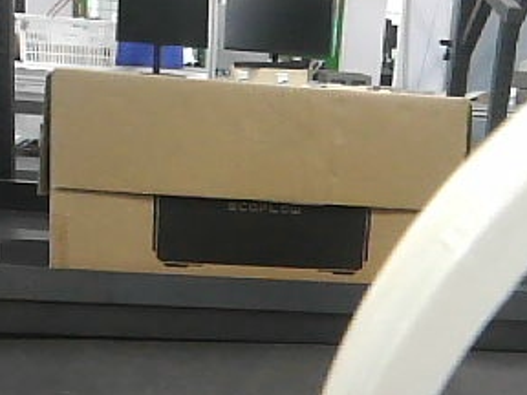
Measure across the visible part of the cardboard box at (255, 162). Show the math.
True size: about 20.7 cm
Opposite edges: (250, 275), (260, 85)
Size in the image = sqrt((260 - 250)^2 + (275 - 85)^2) = 190 px
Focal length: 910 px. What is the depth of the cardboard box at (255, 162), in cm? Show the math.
Depth = focal length * true size / size in the image = 910 * 20.7 / 190 = 99.1 cm
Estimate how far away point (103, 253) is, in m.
0.988
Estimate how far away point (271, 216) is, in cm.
100.2
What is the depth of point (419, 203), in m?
1.012
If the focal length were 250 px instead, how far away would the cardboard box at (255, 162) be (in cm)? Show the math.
Depth = focal length * true size / size in the image = 250 * 20.7 / 190 = 27.2 cm
